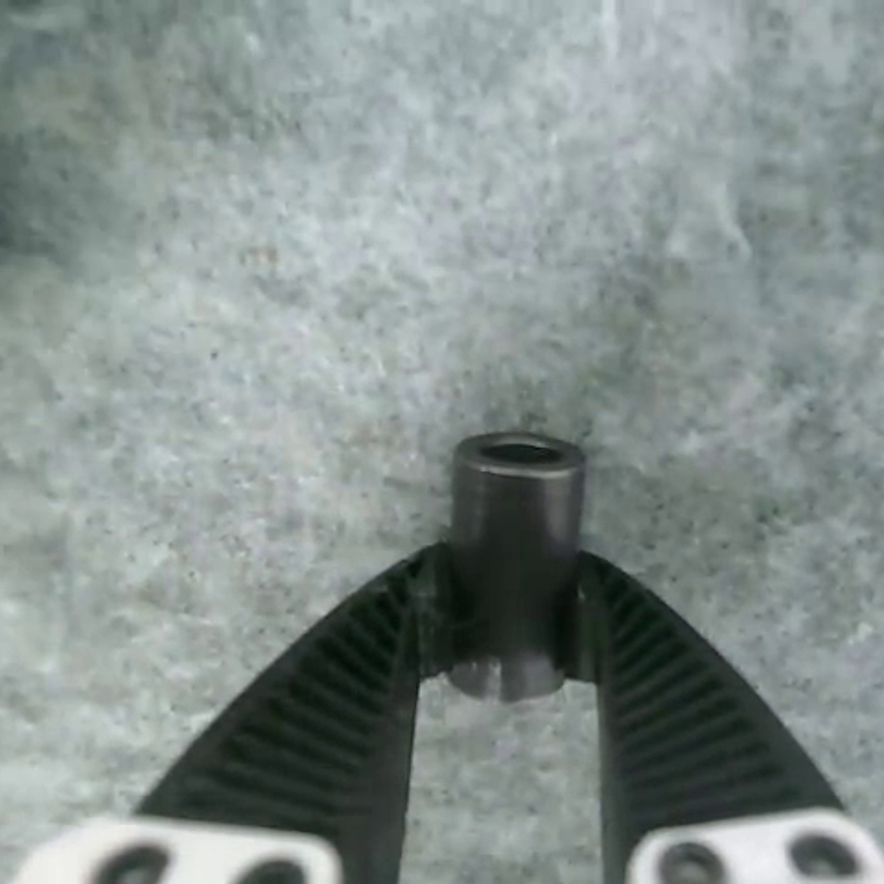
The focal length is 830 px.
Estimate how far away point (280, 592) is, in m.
0.13
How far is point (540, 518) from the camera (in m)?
0.11
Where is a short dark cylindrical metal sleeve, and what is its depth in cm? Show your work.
Pixel: (518, 492)
Opposite edges: (506, 701), (521, 434)
Size in pixels = √((521 − 506)² + (701 − 434)²) = 267 px
Real size ≈ 3.8 cm
Distance = focal length × real size / size in pixels = 830 × 3.8 / 267 = 11.8 cm
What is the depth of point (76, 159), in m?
0.12
